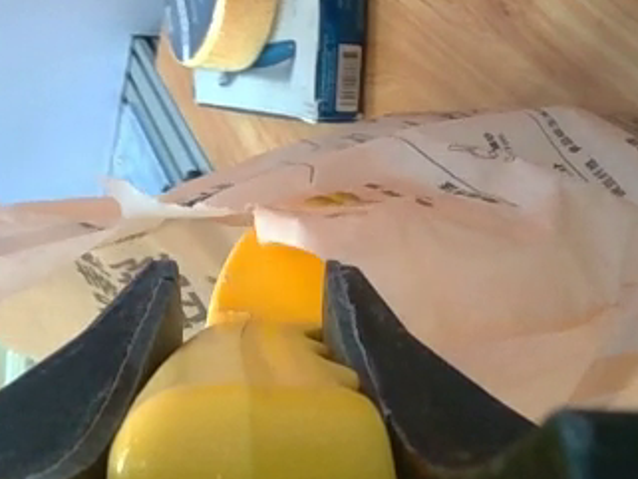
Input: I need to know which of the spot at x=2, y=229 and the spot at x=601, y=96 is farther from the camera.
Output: the spot at x=601, y=96
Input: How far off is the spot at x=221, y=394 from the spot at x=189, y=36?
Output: 49.2 cm
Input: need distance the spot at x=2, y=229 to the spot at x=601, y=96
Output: 24.4 cm
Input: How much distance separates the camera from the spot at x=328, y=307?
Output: 11.8 cm
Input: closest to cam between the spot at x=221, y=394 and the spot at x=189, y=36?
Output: the spot at x=221, y=394
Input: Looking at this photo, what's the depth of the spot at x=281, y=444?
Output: 7.3 cm
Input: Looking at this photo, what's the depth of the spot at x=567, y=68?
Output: 37.5 cm
